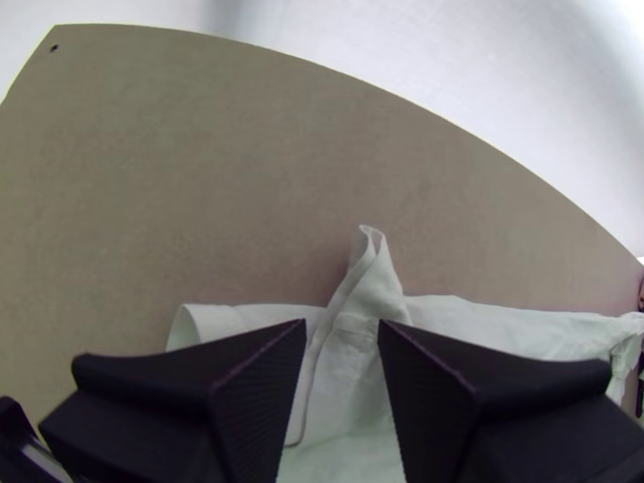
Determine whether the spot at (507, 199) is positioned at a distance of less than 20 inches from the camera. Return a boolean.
True
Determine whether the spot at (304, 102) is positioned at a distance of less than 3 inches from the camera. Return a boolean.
False
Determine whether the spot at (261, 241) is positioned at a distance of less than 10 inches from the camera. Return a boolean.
True
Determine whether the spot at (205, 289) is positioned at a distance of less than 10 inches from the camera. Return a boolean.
True
